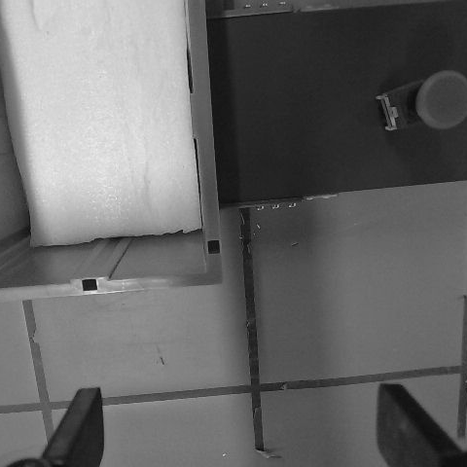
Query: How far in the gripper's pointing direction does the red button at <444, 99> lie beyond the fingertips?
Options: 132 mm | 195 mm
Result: 195 mm
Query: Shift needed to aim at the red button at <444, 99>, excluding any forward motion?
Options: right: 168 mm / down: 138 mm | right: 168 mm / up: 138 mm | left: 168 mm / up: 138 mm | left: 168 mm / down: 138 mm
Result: right: 168 mm / up: 138 mm
